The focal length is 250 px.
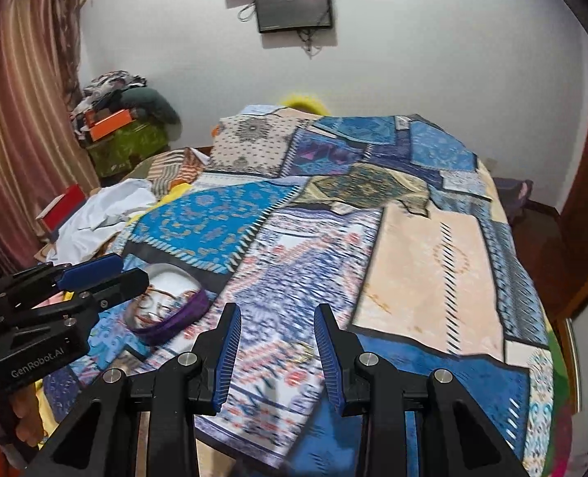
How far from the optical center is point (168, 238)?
34.8 cm

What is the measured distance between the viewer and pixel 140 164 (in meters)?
1.078

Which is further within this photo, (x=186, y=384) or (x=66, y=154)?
(x=66, y=154)

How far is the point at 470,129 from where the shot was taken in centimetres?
115.3

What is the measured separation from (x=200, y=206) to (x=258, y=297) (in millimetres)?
243

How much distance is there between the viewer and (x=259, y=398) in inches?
6.00

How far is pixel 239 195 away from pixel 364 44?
1.204 metres

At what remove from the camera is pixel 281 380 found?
0.168m

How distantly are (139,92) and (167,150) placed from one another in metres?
0.544

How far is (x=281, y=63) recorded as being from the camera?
1185 millimetres

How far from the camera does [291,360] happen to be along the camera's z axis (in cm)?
18.3

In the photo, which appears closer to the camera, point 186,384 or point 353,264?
point 186,384

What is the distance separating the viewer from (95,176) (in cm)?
137.8

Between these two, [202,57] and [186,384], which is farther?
[202,57]

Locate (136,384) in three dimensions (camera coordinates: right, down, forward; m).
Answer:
(-0.050, 0.047, 0.060)

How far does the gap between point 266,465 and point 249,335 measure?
114 mm

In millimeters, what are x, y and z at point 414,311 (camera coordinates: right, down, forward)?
(113, 66, 211)

